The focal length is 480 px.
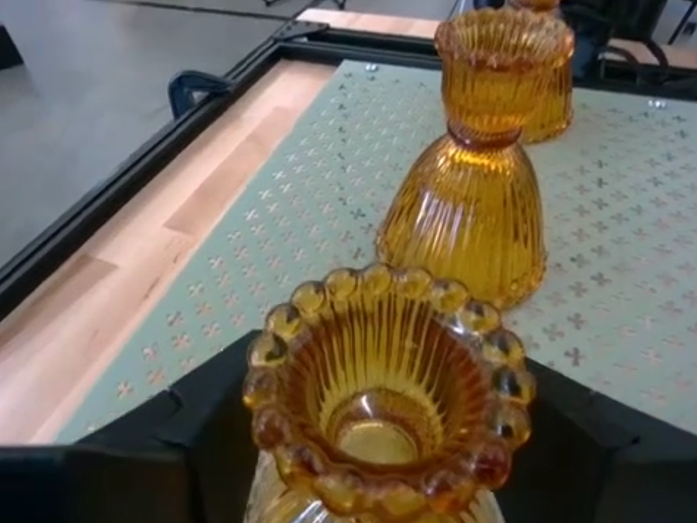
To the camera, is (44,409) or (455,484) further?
(44,409)

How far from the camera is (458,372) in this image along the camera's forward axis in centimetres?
8.2

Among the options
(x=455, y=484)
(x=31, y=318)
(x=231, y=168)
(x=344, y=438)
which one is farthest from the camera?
(x=231, y=168)

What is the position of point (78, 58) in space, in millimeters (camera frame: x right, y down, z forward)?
(-1489, -1121, 2524)

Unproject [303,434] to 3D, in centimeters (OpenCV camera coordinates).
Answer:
(-0.7, 2.6, 7.0)

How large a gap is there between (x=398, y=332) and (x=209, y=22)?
3.206 m

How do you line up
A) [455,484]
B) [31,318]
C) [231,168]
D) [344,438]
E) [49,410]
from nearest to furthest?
[455,484] → [344,438] → [49,410] → [31,318] → [231,168]

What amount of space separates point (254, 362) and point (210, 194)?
406 millimetres

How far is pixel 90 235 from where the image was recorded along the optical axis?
408 mm

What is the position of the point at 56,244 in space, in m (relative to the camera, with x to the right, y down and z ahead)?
(-0.246, -0.014, 0.383)

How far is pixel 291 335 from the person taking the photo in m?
0.078

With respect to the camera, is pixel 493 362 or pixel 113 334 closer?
pixel 493 362

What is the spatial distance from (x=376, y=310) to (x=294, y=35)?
0.668 metres

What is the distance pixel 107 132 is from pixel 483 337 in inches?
90.33

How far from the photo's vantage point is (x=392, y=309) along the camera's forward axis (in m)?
0.085

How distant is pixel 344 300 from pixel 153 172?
0.446m

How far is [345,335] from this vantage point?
8.5cm

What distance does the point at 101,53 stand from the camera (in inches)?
100.27

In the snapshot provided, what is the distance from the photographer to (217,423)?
0.221 feet

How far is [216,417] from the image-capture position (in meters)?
0.067

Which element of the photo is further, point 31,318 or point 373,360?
point 31,318

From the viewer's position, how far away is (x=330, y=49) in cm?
62.6

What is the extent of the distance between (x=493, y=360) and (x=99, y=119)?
241.8 centimetres
